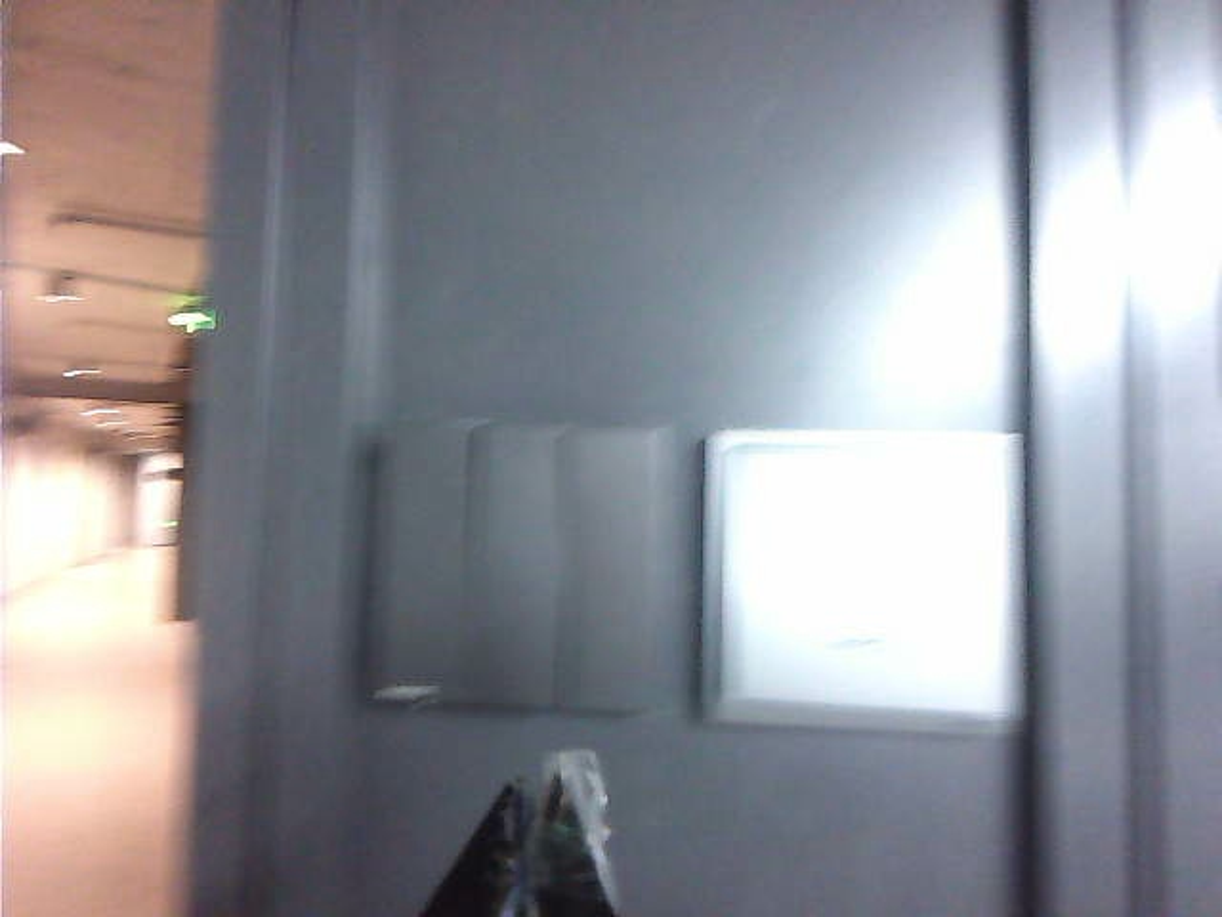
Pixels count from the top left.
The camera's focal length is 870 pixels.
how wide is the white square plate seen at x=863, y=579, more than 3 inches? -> yes
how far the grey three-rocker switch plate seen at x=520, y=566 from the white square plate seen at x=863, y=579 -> 4.8 inches
